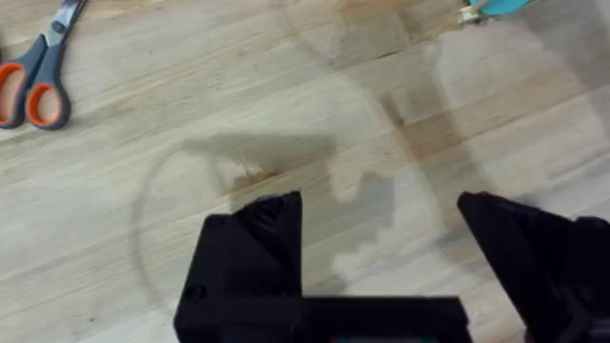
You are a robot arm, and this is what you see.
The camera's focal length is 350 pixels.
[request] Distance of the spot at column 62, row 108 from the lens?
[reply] 36.8 cm
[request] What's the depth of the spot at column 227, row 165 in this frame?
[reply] 40.0 cm
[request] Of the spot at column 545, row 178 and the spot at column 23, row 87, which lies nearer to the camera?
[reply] the spot at column 23, row 87
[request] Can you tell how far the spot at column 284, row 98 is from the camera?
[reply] 41.0 cm
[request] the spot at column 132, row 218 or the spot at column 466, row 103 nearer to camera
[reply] the spot at column 132, row 218
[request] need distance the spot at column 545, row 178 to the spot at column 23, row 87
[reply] 62.6 cm
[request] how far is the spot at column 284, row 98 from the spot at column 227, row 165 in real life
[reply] 10.3 cm
